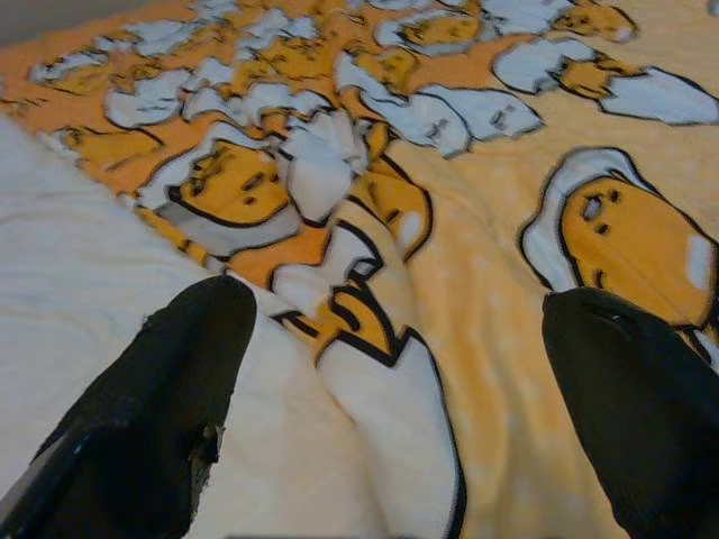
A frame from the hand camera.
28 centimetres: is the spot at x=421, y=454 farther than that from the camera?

No.

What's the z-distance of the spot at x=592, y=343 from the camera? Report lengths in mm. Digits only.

84

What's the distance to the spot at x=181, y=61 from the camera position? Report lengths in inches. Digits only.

28.7

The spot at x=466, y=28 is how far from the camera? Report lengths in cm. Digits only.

66.9

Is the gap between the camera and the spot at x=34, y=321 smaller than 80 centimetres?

Yes.

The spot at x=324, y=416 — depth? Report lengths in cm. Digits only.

28.0

